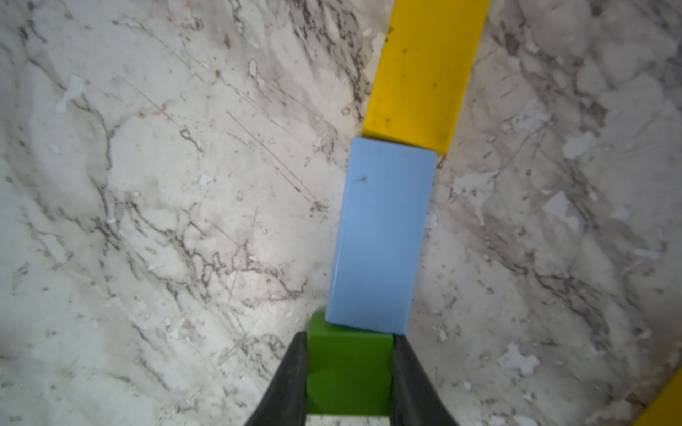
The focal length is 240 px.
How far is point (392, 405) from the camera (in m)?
0.086
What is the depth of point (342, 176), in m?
0.095
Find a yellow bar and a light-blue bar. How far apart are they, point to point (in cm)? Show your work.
Yellow bar: at (424, 73), depth ≈ 7.8 cm
Light-blue bar: at (382, 236), depth ≈ 8.2 cm
Offset across the image ≈ 5.2 cm
Depth offset = 8.2 - 7.8 = 0.4 cm
Distance = √(offset across the image² + depth offset²) = √(5.2² + 0.4²) = 5.2 cm
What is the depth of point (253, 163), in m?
0.095
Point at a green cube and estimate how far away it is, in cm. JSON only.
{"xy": [349, 372], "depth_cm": 8.4}
